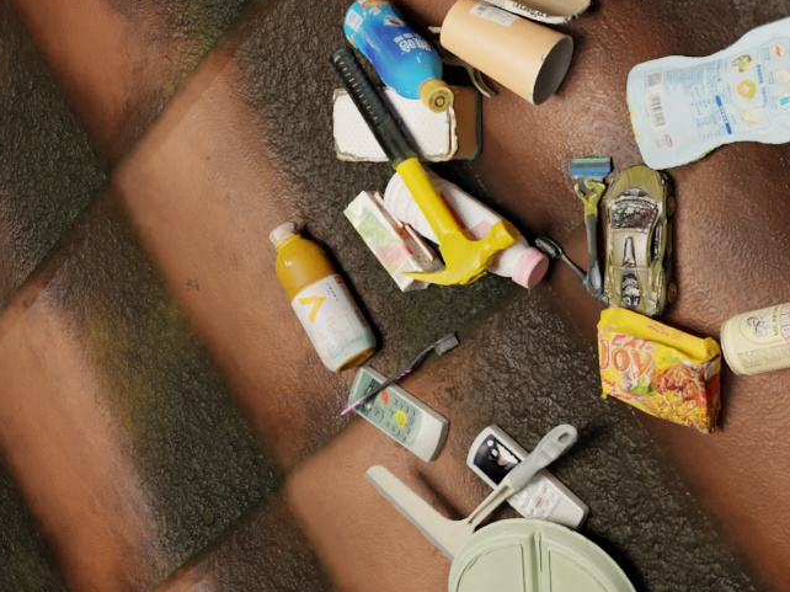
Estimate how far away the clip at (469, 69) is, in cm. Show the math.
Endpoints: (427, 28), (490, 97)
Physical size ≈ 10.3 cm
Apparent size = √((490 - 427)² + (97 - 28)²) = 93 px
Focal length ≈ 1130 px
Depth = focal length × physical size / apparent size = 1130 × 10.3 / 93 = 125.2 cm
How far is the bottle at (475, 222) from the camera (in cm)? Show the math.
Endpoints: (387, 183), (547, 270)
Physical size ≈ 19.7 cm
Apparent size = √((547 - 387)² + (270 - 183)²) = 182 px
Depth = focal length × physical size / apparent size = 1130 × 19.7 / 182 = 122.3 cm
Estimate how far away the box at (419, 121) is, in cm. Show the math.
Endpoints: (332, 126), (481, 123)
Physical size ≈ 16.6 cm
Apparent size = √((481 - 332)² + (126 - 123)²) = 149 px
Depth = focal length × physical size / apparent size = 1130 × 16.6 / 149 = 125.9 cm
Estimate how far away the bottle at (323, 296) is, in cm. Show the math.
Endpoints: (279, 225), (358, 364)
Physical size ≈ 19.2 cm
Apparent size = √((358 - 279)² + (364 - 225)²) = 160 px
Depth = focal length × physical size / apparent size = 1130 × 19.2 / 160 = 135.6 cm
